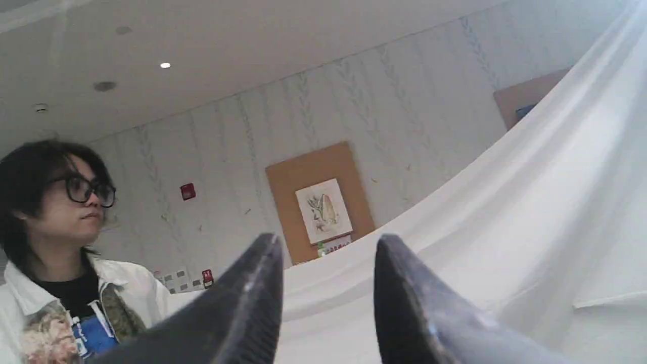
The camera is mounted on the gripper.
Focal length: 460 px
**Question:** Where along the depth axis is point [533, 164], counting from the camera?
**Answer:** about 149.0cm

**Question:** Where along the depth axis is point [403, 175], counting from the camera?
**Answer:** about 492.9cm

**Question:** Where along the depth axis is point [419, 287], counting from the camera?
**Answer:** about 8.9cm

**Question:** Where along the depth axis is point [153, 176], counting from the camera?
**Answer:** about 538.9cm

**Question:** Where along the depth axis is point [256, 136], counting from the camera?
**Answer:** about 527.4cm

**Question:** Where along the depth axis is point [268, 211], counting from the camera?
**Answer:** about 512.1cm

